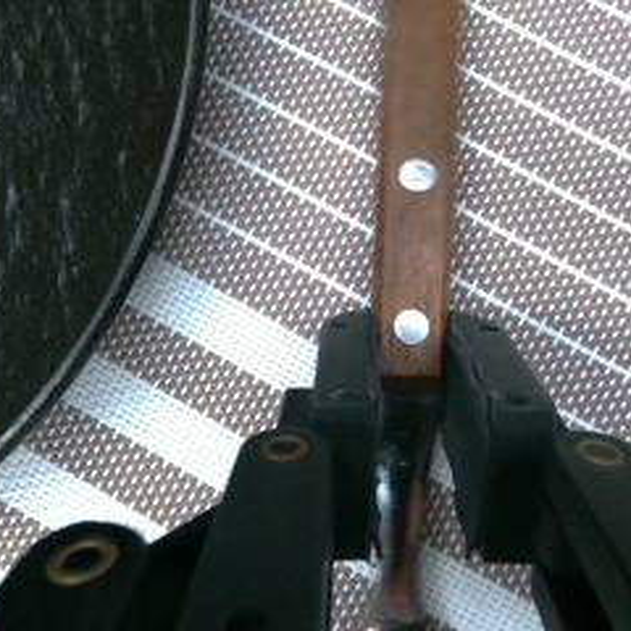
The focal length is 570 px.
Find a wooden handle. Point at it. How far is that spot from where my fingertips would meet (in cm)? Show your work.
Where the fingertips would meet: pixel (396, 348), depth: about 11.2 cm
Wooden handle: pixel (419, 116), depth: about 8.8 cm
Forward = object depth - fingertip depth = 8.8 - 11.2 = -2.4 cm
Right of the fingertips: about 0.2 cm
Down from the fingertips: about -3.7 cm
Distance = sqrt(forward^2 + right^2 + down^2) = sqrt((-2.4)^2 + 0.2^2 + (-3.7)^2) = 4.4 cm
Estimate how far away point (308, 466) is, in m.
0.064
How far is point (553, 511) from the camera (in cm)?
6.7
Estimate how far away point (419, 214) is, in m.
0.087
